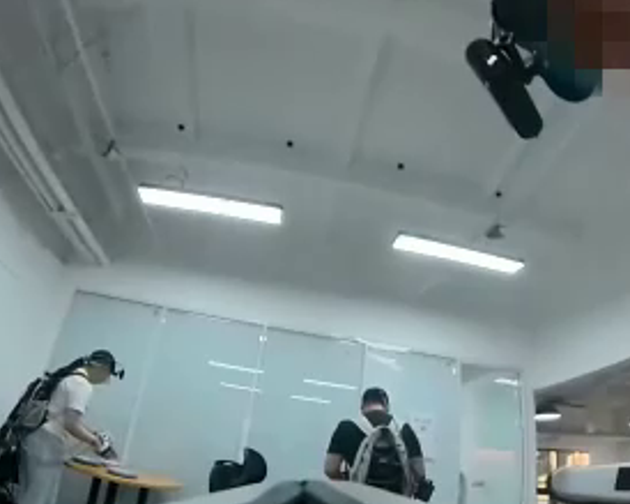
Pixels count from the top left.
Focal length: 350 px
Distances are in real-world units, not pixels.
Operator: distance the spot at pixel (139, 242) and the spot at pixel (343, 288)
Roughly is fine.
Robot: 8 ft
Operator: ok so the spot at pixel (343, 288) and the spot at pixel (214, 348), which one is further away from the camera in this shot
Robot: the spot at pixel (343, 288)
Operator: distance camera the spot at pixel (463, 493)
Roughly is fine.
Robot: 9 ft
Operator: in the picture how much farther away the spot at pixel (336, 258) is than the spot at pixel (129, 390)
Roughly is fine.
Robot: 4 ft
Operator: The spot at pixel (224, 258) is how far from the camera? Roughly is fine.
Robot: 12 ft
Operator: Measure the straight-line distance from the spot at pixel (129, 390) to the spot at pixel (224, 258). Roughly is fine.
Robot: 5 ft
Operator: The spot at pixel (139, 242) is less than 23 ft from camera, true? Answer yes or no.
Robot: yes
